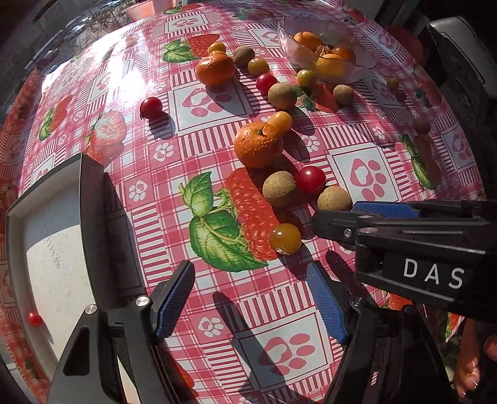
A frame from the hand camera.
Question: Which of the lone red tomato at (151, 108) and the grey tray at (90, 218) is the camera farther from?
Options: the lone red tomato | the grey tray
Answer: the lone red tomato

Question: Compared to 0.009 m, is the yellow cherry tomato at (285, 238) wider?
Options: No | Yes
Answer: Yes

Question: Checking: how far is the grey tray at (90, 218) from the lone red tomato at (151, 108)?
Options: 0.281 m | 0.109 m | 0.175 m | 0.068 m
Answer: 0.109 m

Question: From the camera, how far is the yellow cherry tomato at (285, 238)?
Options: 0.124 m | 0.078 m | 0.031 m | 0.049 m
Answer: 0.124 m

